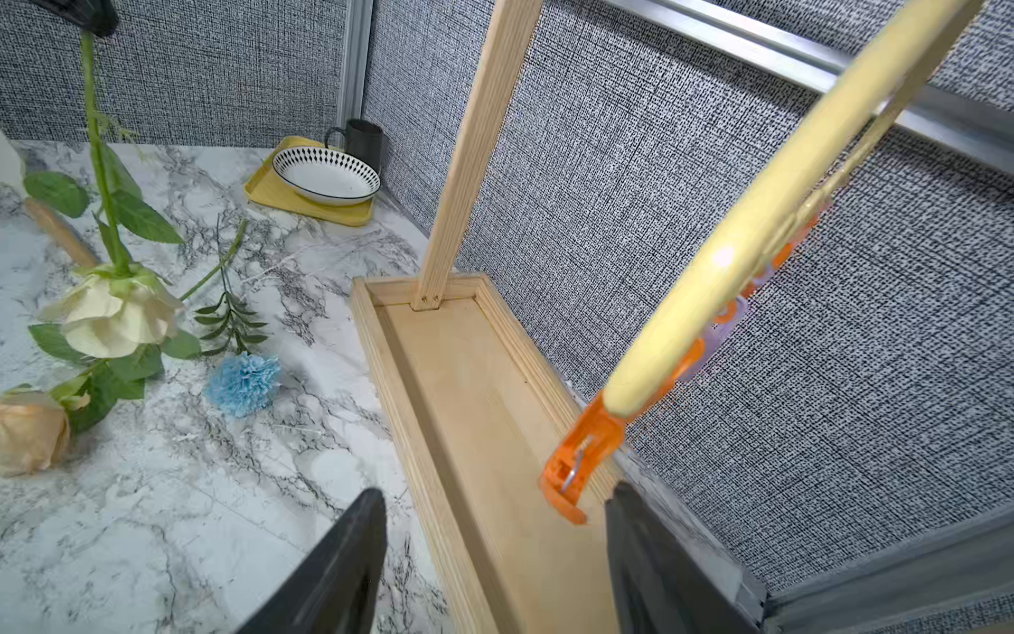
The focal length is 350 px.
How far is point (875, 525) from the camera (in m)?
0.38
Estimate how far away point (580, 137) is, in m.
0.53
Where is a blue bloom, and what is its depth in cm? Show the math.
Location: (244, 384)
Endpoints: (230, 414), (255, 355)
Span in the image = √((255 − 230)² + (414 − 355)²) = 64 px
Physical span ≈ 6.6 cm
Depth = focal length × physical span ÷ span in the image = 350 × 6.6 ÷ 64 = 36.1 cm
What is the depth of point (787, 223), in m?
0.07
